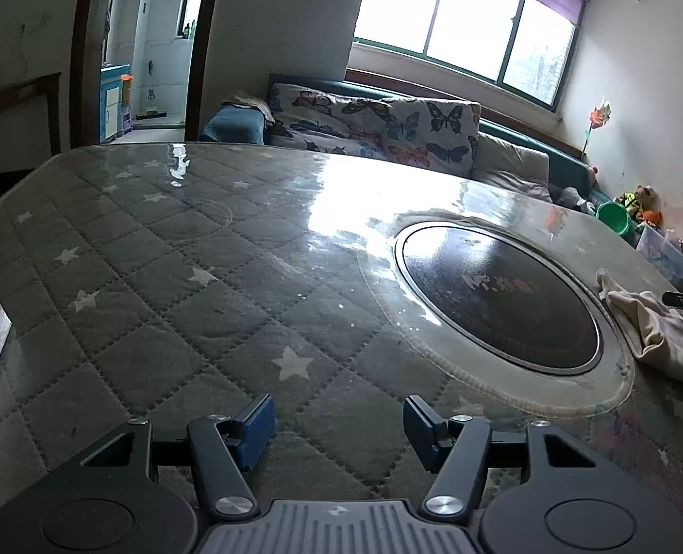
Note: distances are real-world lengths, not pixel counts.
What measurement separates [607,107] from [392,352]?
2.778 metres

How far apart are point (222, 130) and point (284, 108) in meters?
0.589

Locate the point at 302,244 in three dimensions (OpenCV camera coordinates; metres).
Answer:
(-0.033, -0.028, 0.303)

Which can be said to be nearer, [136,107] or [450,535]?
[450,535]

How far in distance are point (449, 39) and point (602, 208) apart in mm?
1669

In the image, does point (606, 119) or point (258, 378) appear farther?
point (606, 119)

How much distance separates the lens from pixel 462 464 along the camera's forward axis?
0.071m

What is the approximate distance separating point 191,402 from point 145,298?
0.089 metres

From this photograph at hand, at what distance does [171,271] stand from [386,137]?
1683 millimetres

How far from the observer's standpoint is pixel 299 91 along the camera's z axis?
1617 millimetres

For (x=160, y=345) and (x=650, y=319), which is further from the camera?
(x=650, y=319)

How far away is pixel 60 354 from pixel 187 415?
0.297 feet

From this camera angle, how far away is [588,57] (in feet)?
6.840

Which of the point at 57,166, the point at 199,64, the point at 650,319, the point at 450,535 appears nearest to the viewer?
the point at 450,535

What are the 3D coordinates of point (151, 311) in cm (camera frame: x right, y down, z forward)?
(-11.8, 1.9, 20.2)

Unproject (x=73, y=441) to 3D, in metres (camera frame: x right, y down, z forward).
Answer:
(-0.126, 0.072, 0.120)

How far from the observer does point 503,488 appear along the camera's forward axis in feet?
0.481

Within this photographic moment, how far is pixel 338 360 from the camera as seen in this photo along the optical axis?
20.3 centimetres

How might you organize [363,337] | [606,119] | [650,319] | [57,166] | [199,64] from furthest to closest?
[606,119] > [199,64] > [57,166] > [650,319] > [363,337]

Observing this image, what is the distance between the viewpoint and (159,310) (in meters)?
0.204

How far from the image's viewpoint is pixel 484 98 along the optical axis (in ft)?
7.977

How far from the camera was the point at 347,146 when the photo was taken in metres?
1.625

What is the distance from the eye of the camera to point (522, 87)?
248.9 centimetres
